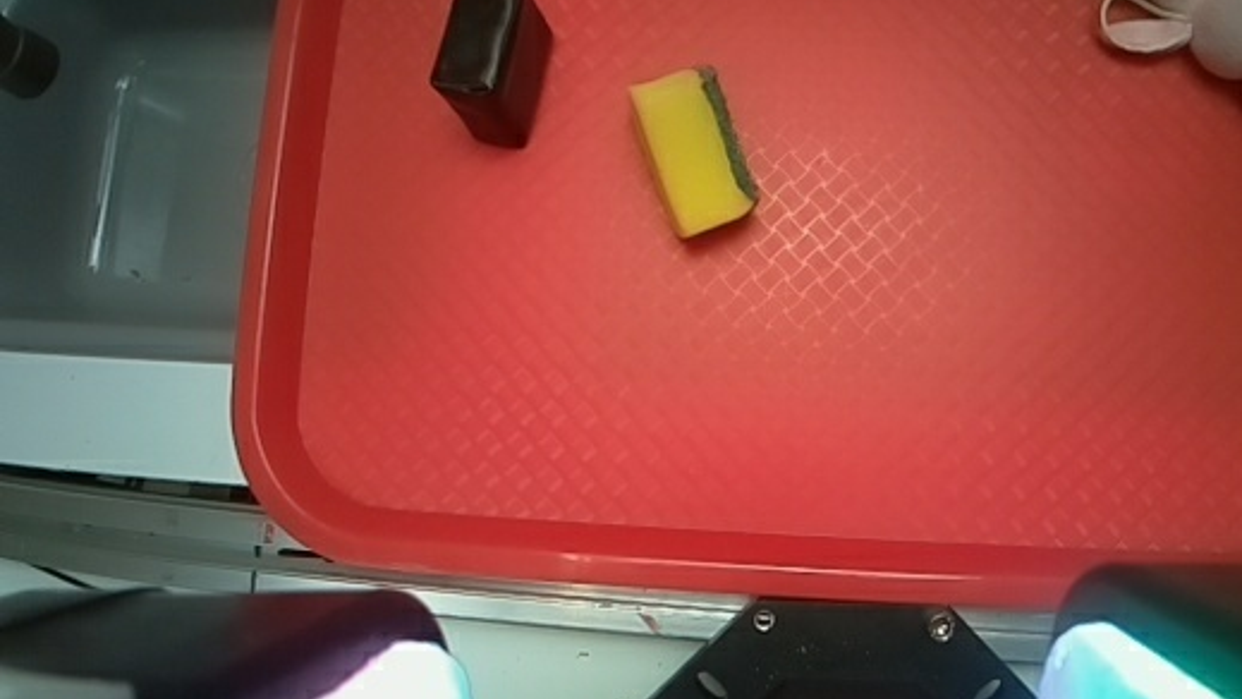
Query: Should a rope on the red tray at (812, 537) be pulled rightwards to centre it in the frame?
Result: No.
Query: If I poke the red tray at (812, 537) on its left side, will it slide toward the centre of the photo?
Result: No.
